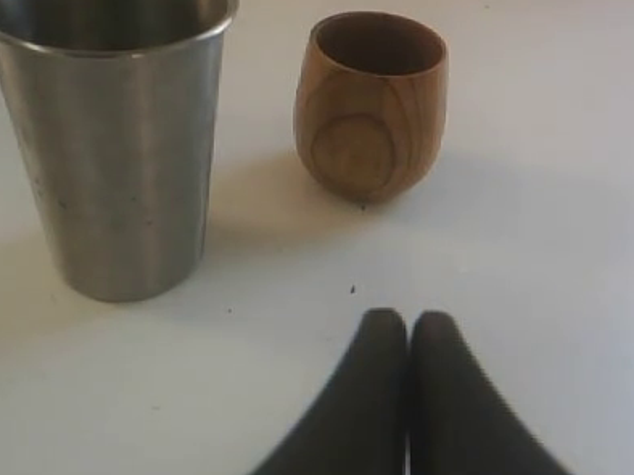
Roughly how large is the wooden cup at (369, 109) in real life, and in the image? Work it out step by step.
Physical size: about 9.5 cm
Edge pixels: (365, 202), (375, 14)
Apparent size = sqrt((375 - 365)^2 + (202 - 14)^2) = 188 px
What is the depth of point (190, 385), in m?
0.296
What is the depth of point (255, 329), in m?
0.323
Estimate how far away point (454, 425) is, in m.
0.085
